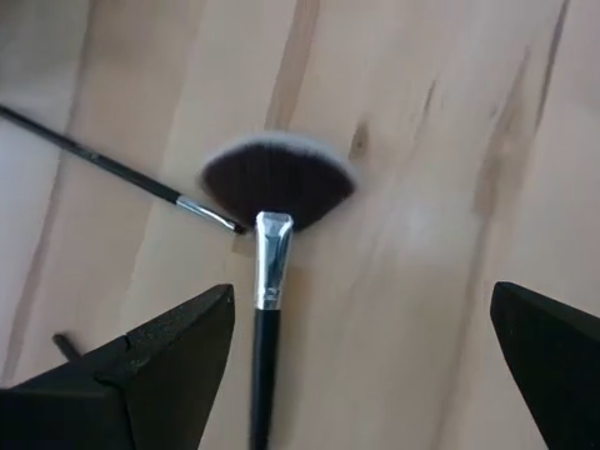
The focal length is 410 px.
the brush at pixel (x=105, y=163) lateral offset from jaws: 0.12 m left
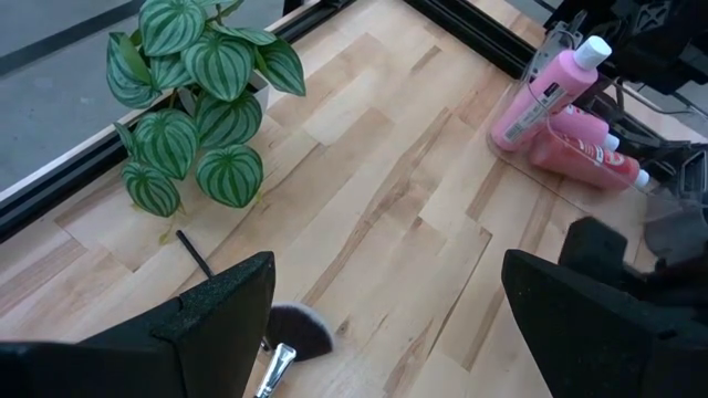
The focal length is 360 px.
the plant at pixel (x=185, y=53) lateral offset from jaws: 0.15 m left
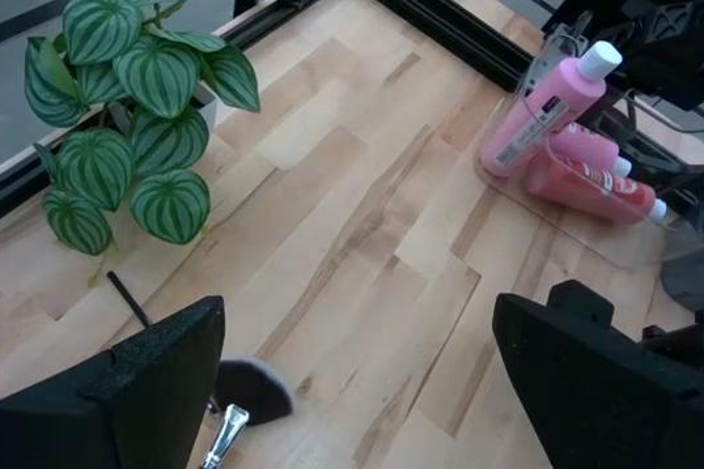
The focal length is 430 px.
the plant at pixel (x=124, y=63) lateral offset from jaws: 0.14 m left
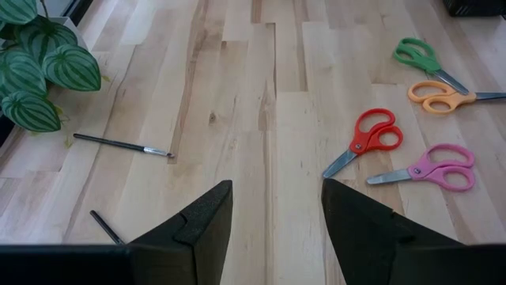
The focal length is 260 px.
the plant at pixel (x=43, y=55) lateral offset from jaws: 0.27 m left
